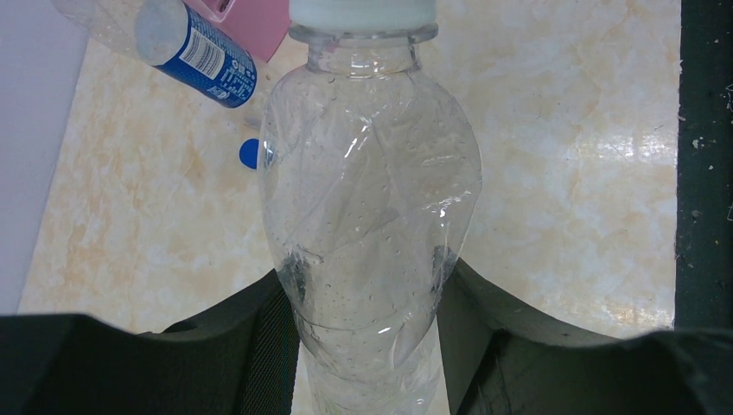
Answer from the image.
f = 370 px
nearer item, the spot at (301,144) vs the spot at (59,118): The spot at (301,144).
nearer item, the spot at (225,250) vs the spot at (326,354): The spot at (326,354).
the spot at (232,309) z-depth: 85 millimetres.
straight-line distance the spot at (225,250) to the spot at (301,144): 321 millimetres.
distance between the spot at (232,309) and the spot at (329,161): 44 millimetres.
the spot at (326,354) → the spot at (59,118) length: 611 millimetres.
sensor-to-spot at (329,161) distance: 101 millimetres.
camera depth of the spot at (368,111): 102 millimetres.
